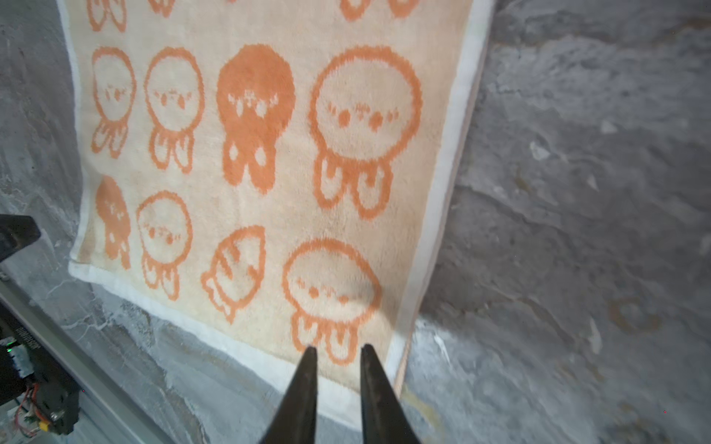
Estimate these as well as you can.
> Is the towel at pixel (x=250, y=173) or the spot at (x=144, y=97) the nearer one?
towel at pixel (x=250, y=173)
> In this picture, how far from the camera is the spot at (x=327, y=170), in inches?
4.5
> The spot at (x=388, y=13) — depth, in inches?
3.8
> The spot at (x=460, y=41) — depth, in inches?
3.6
